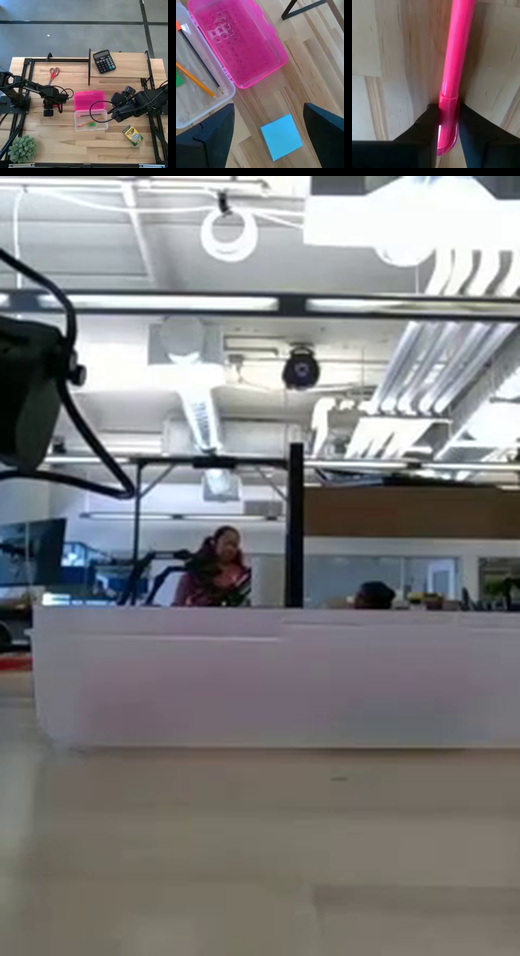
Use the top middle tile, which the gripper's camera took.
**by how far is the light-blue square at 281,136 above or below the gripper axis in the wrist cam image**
down by 17.8 centimetres

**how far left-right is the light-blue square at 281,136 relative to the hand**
right by 4.7 centimetres

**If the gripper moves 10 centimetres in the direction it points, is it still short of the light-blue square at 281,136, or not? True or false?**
true

